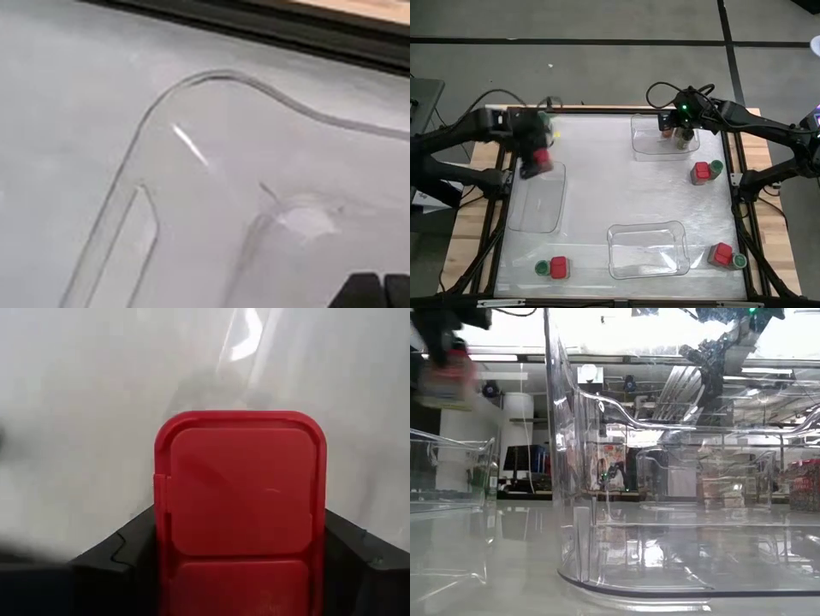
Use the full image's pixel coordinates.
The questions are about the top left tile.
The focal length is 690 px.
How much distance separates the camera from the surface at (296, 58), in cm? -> Close to 38 cm.
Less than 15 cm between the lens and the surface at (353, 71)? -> no
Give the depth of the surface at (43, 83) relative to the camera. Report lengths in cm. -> Around 44 cm.
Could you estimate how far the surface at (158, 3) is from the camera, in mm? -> Somewhere near 420 mm.
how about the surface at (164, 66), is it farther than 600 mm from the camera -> no
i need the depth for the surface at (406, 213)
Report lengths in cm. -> Its depth is about 32 cm.
